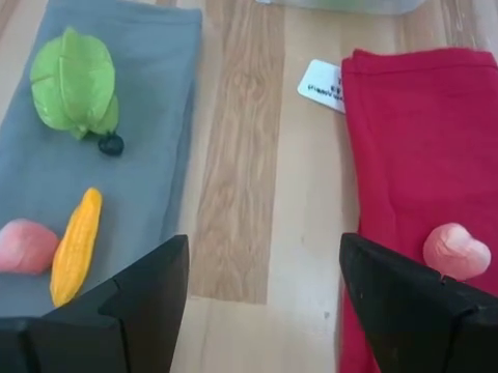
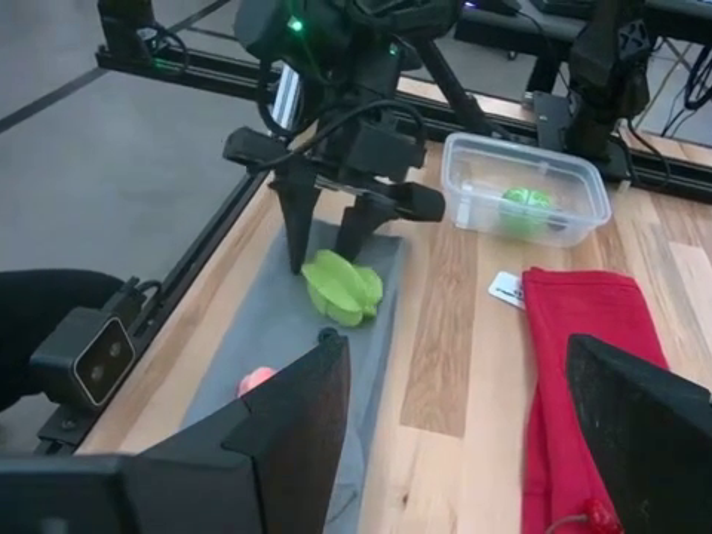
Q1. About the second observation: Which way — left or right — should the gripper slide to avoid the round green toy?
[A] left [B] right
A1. A

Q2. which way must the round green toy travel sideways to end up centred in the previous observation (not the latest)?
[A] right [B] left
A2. A

